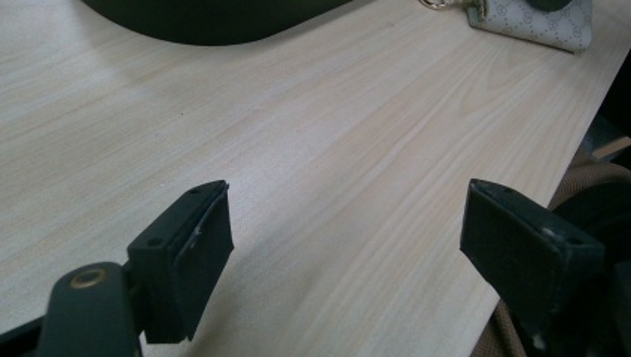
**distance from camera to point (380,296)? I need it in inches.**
5.3

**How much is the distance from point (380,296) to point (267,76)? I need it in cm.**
12.4

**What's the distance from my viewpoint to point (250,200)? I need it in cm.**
14.0

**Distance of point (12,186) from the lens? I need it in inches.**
4.7

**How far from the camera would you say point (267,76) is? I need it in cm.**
17.5

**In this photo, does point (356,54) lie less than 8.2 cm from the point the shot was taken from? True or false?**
false

